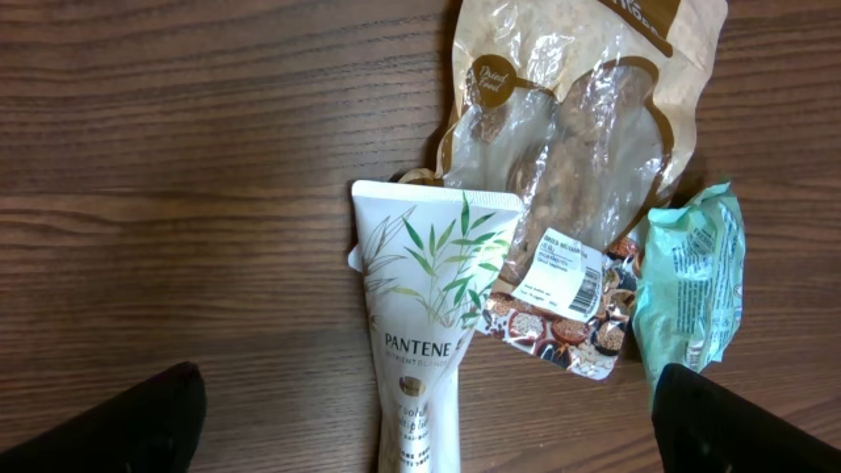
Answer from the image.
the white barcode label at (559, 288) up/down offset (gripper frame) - Down: 48 millimetres
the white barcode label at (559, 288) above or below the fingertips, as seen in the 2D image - Above
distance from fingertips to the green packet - 209 millimetres
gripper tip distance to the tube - 111 millimetres
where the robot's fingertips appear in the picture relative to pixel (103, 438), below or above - Above
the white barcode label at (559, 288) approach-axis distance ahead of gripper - 113 millimetres
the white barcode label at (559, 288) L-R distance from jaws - Right: 70 millimetres
